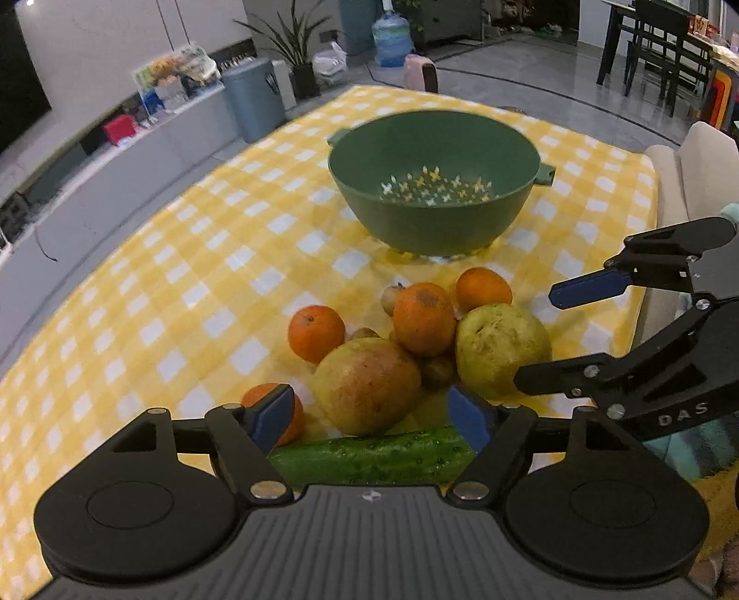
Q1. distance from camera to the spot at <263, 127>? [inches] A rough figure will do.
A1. Approximately 56 inches

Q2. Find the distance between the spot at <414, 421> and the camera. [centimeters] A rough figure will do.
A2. Approximately 22 centimeters

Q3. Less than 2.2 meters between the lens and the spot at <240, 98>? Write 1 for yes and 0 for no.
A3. 1

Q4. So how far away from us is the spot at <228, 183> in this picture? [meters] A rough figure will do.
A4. Approximately 0.46 meters

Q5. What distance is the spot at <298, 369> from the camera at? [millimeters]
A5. Approximately 261 millimeters

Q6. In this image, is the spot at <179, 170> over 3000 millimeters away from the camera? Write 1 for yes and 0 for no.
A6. 0

